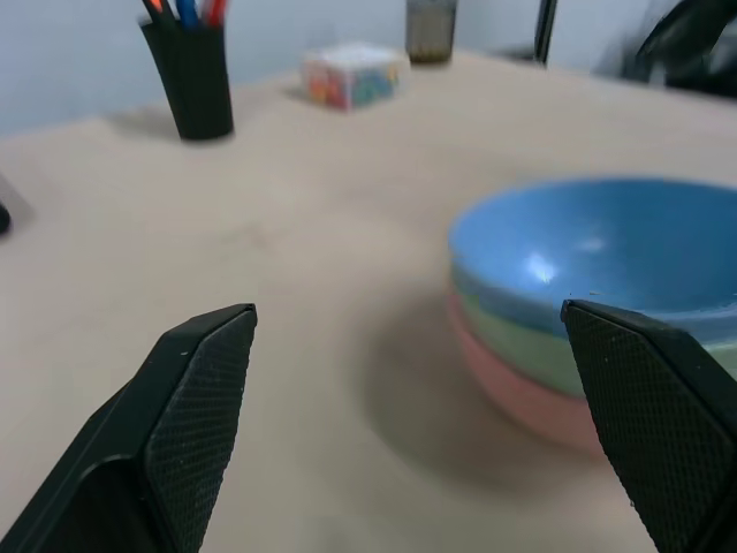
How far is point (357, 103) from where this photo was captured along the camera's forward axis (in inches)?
25.10

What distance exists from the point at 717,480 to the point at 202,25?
57.2 cm

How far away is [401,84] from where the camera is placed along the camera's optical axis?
2.245 feet

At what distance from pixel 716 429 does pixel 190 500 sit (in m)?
0.074

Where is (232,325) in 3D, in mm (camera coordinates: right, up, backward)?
(-27, -9, -88)

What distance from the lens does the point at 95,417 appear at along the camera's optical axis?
0.062 m

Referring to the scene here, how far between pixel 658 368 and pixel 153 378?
77 millimetres

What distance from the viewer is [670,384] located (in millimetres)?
67

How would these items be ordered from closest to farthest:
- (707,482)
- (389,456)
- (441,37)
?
(707,482) < (389,456) < (441,37)

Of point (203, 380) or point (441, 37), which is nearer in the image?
point (203, 380)

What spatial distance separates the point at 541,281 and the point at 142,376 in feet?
0.713

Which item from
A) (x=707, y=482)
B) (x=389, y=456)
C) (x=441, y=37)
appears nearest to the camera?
(x=707, y=482)

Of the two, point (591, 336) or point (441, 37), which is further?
point (441, 37)

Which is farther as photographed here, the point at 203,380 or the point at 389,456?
the point at 389,456

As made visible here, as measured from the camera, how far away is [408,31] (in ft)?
2.606

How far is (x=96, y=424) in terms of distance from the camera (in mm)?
60

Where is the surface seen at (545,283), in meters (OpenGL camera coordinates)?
(0.093, -0.003, -0.245)

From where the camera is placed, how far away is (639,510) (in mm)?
74

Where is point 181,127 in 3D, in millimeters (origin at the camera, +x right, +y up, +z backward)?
(-231, 184, -548)

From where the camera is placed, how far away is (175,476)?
63mm

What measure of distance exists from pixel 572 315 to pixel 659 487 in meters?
0.040

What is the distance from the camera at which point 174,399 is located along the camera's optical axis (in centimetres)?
6.3

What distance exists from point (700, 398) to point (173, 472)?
0.241ft
